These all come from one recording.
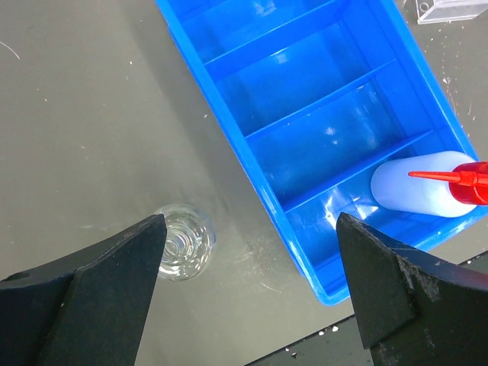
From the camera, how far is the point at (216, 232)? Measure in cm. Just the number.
34.5

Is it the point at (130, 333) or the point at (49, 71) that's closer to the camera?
point at (130, 333)

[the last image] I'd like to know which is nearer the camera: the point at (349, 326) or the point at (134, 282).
point at (134, 282)

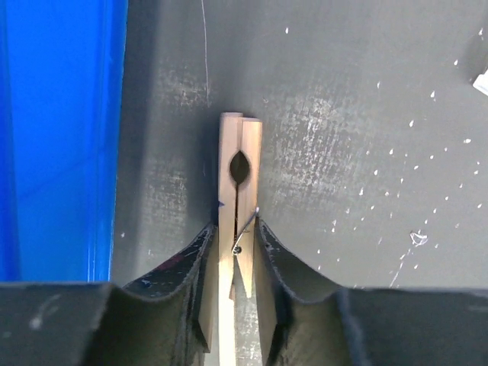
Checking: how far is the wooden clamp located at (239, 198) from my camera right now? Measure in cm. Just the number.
13.8

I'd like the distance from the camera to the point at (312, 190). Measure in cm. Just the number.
14.8

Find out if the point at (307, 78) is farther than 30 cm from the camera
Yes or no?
No.

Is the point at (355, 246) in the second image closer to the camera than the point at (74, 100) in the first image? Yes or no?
Yes.

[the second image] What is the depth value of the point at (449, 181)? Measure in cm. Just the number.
15.0

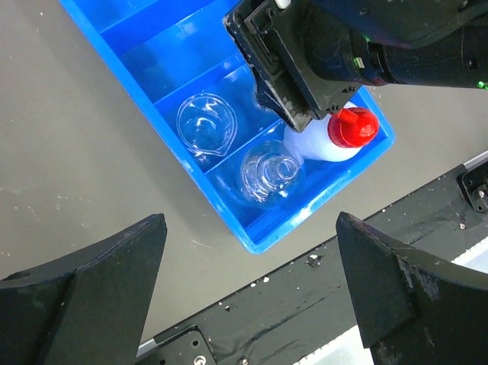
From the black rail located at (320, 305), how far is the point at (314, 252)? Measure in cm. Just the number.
6.6

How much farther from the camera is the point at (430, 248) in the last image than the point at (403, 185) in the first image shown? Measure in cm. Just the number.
12.5

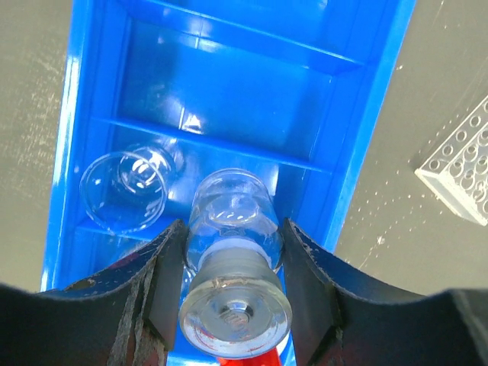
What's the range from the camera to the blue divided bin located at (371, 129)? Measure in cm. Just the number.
20.2

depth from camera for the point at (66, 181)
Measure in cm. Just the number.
18.8

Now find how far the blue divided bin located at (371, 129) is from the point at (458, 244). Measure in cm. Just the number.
22.8

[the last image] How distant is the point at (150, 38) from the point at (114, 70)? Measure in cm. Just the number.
4.5

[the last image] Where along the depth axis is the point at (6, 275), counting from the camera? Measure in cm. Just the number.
28.7

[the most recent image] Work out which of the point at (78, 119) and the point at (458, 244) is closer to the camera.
point at (78, 119)

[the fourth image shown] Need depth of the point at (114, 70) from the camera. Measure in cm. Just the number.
22.8

